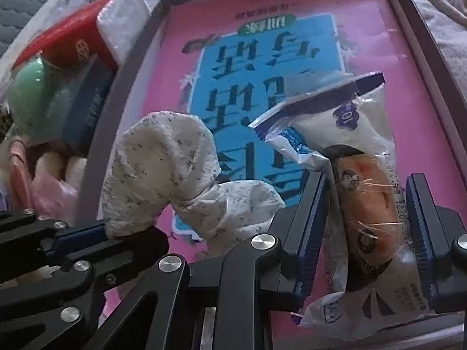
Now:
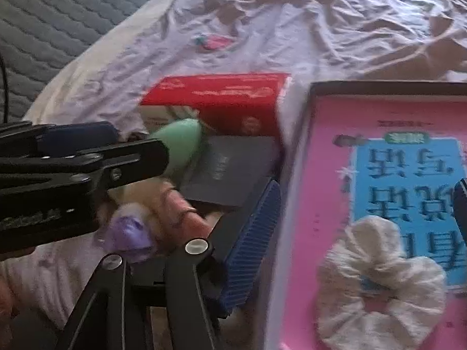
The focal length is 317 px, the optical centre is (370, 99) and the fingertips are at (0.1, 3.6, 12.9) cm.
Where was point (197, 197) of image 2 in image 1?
[32, 142]
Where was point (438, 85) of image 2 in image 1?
out of view
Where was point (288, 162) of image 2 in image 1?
[119, 80]
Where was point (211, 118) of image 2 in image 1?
[53, 55]
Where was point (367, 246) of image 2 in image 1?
[152, 169]
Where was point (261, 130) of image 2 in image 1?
[90, 51]
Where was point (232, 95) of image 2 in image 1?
[70, 25]
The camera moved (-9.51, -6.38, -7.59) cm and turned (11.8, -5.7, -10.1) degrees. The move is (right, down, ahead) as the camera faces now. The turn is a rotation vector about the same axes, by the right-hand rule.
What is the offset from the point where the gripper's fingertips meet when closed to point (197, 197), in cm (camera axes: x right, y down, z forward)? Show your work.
Same point in image 1: (32, 142)
Lens distortion: too large to triangulate
Depth ≈ 22.4 cm
Right of the camera ≈ -14.2 cm
Down from the camera ≈ 8.0 cm
Offset = (right, down, depth) − fingertips = (-14.2, 8.0, 22.4) − (0.1, 3.6, 12.9) = (-14.3, 4.4, 9.5) cm
Between the fingers? no
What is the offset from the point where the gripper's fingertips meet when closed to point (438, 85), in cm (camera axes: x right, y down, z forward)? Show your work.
Same point in image 1: out of view, so can't triangulate
Depth ≈ 38.0 cm
Right of the camera ≈ 8.3 cm
Down from the camera ≈ -1.7 cm
Offset = (right, down, depth) − fingertips = (8.3, -1.7, 38.0) − (0.1, 3.6, 12.9) = (8.2, -5.3, 25.1) cm
Between the fingers? no
